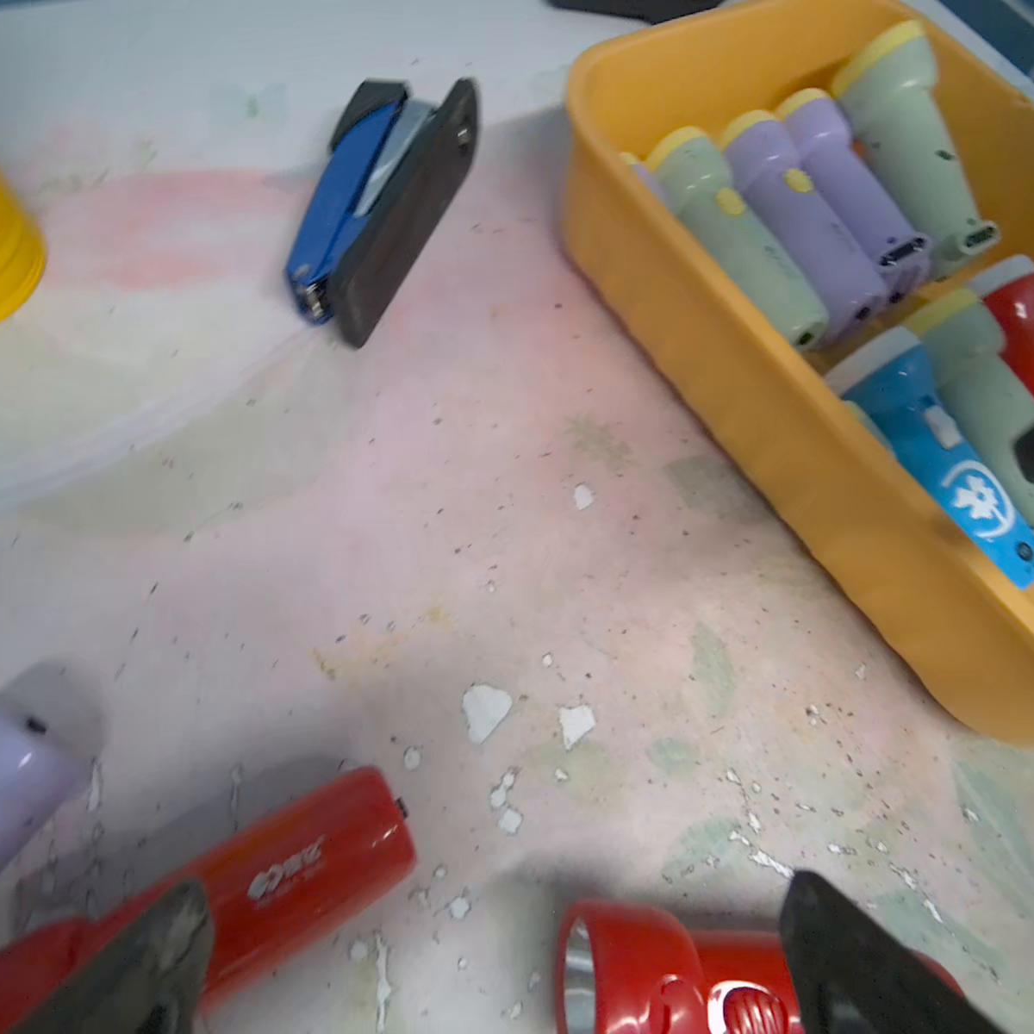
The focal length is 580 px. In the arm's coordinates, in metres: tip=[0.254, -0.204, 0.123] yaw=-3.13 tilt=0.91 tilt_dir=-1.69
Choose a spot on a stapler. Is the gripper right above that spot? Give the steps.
Stapler: pixel (401, 145)
Going straight down, the gripper lands at: (441, 859)
Offset right in the picture ≈ -0.031 m
Offset up in the picture ≈ 0.303 m
Picture right, in the arm's axes = (cos(yaw), sin(yaw)) = (cos(-3.13), sin(-3.13)) = (-1.000, -0.012)
Picture up, in the arm's axes = (-sin(yaw), cos(yaw)) = (0.012, -1.000)
Move = offset right * picture right + offset up * picture up = -0.031 * (-1.000, -0.012) + 0.303 * (0.012, -1.000) = (0.035, -0.303) m
New position = tip + move = (0.254, -0.204) + (0.035, -0.303) = (0.289, -0.507) m
Distance to move = sqrt(0.035^2 + (-0.303)^2) = 0.305 m
Lined up (within 0.02 m)? 0.305 >= 0.02, so no
